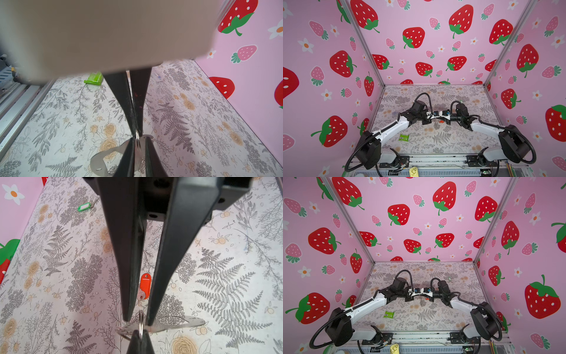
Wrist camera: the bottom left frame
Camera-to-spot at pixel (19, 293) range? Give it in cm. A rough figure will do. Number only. 36
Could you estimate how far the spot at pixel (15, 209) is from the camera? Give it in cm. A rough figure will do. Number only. 46
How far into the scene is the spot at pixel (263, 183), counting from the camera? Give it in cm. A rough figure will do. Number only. 27
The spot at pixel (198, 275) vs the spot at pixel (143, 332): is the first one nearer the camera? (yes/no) no
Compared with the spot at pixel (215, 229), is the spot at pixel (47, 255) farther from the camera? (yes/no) yes
